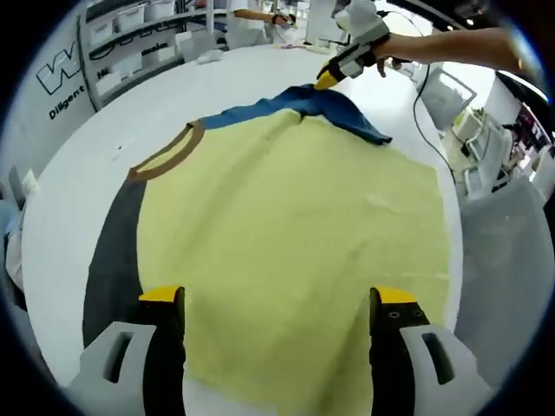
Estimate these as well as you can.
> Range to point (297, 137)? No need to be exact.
~0.25 m.
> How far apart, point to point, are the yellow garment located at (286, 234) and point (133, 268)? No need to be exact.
~0.15 m.
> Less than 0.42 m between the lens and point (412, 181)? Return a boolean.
True
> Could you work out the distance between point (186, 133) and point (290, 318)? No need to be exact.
~0.28 m.
